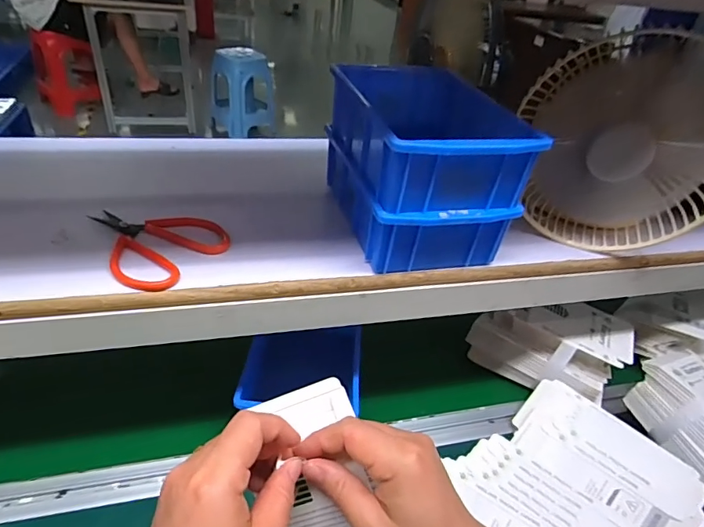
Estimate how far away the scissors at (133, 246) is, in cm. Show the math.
Edge pixels: (94, 221), (227, 232)
Actual size parallel to the image plane ≈ 11.7 cm
Apparent size = √((227 - 94)² + (232 - 221)²) = 133 px
Focal length ≈ 470 px
Distance from the camera = focal length × actual size / apparent size = 470 × 11.7 / 133 = 41.3 cm
